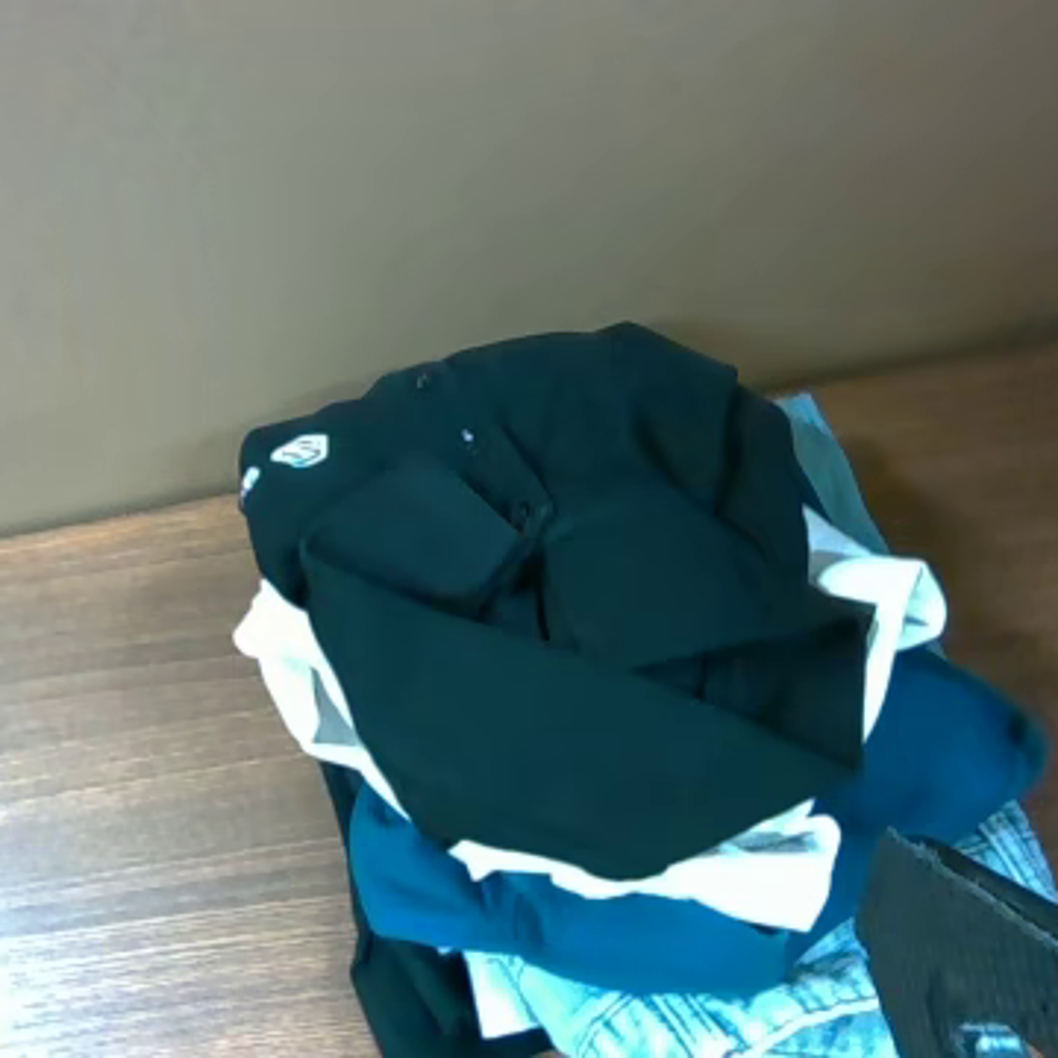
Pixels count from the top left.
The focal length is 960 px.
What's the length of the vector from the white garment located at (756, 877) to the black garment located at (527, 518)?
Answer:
Roughly 13.8 cm.
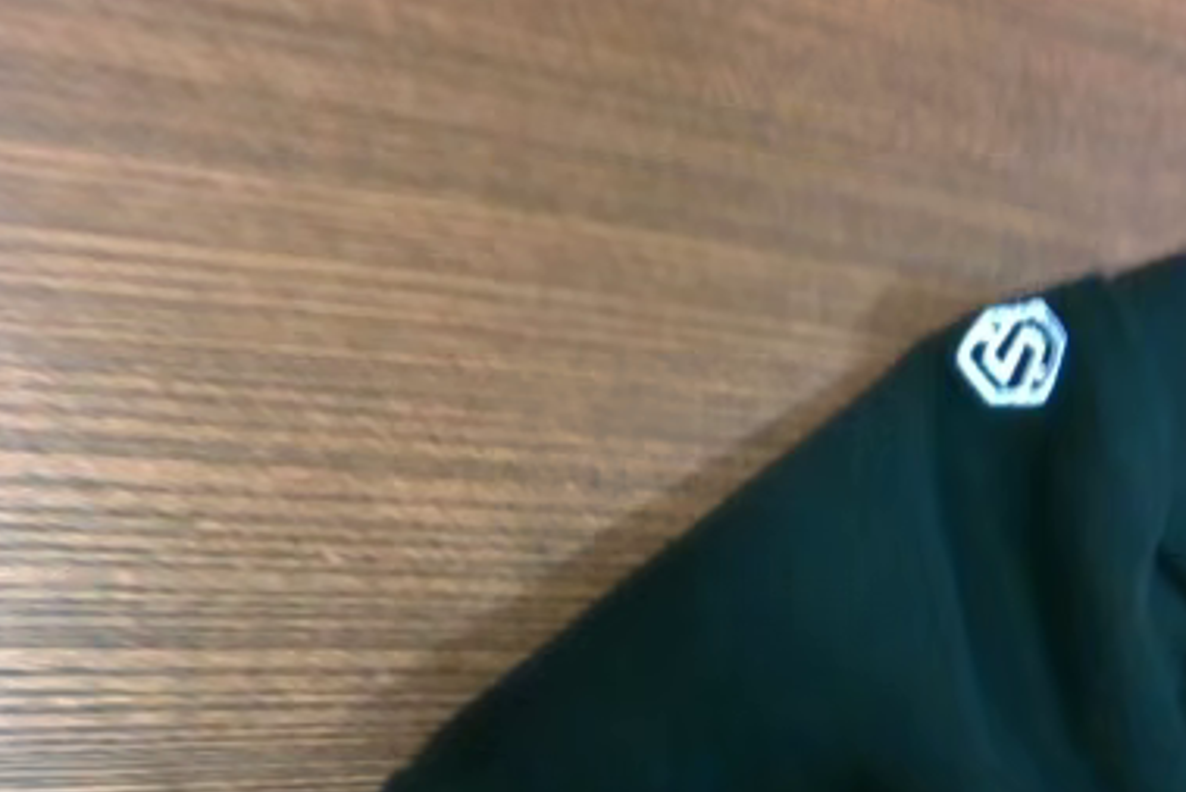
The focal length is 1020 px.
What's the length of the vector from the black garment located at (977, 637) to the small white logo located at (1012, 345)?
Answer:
Roughly 5.4 cm.
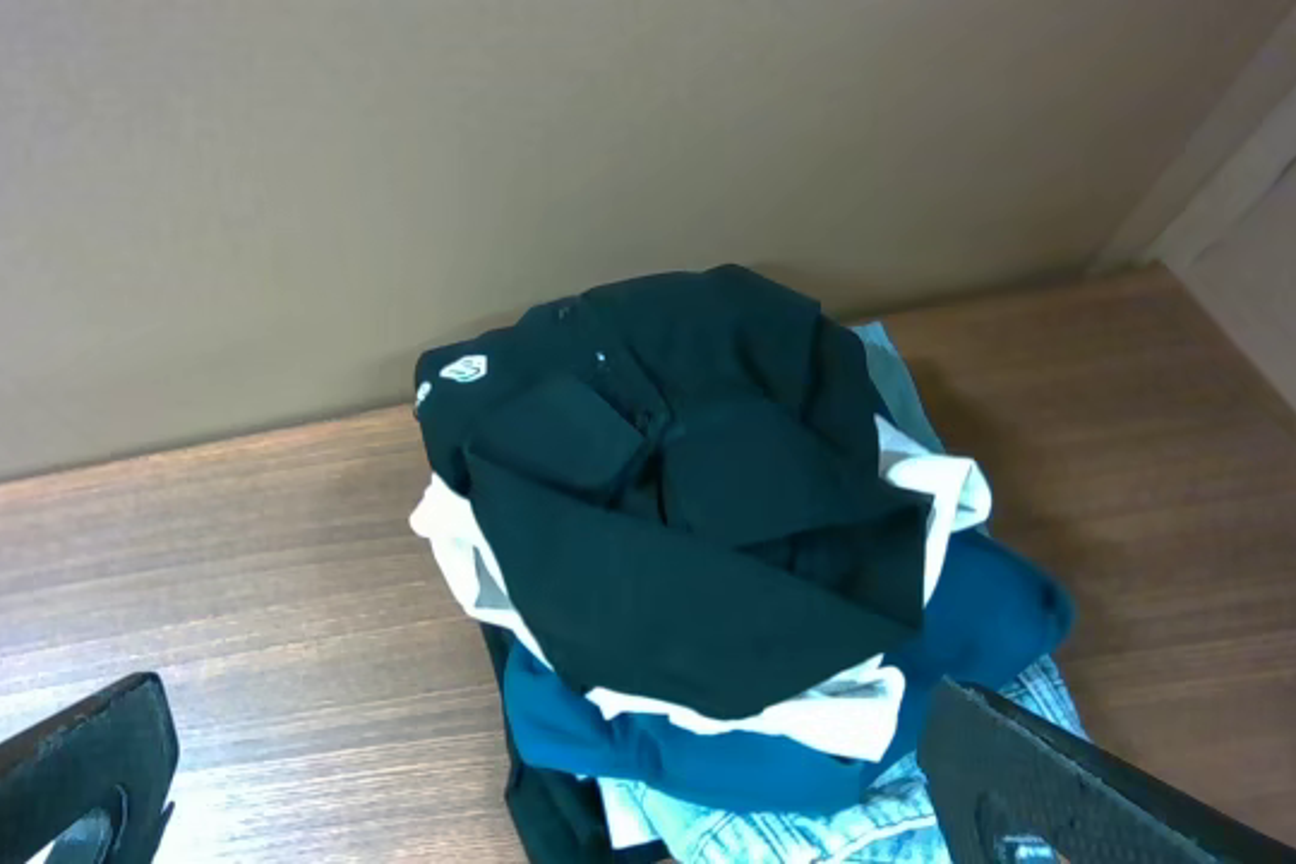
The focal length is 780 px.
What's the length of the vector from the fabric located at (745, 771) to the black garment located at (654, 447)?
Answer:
Roughly 13.6 cm.
